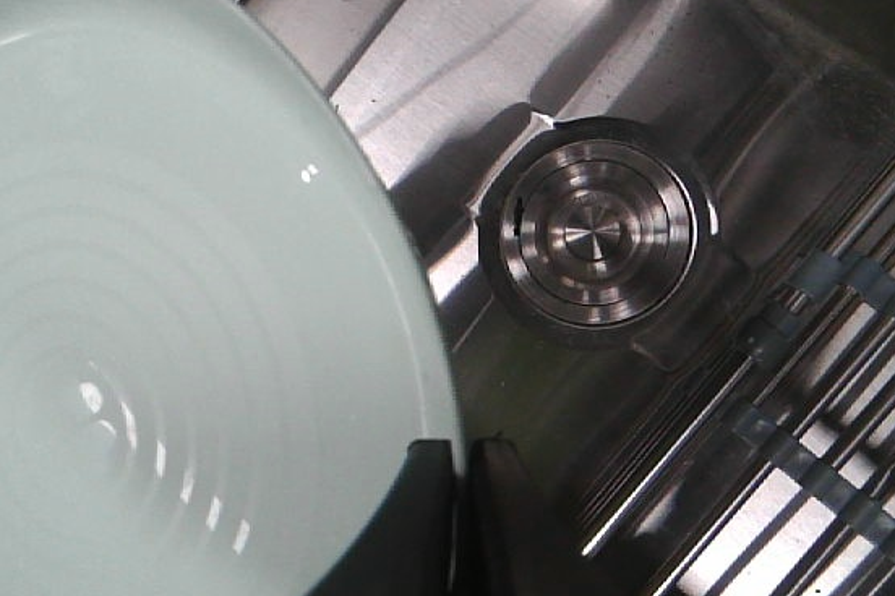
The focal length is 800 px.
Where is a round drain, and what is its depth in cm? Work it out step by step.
Pixel: (589, 222)
Edges: (513, 159), (665, 299)
Size in the image = sqrt((665 - 513)**2 + (299 - 159)**2) = 207 px
Real size ~ 11.6 cm
Distance from the camera = focal length * real size / size in the image = 800 * 11.6 / 207 = 44.8 cm
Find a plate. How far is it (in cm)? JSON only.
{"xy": [196, 360], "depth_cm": 15.7}
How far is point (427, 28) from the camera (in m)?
0.451
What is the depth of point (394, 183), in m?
0.453
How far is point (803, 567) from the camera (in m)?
0.357
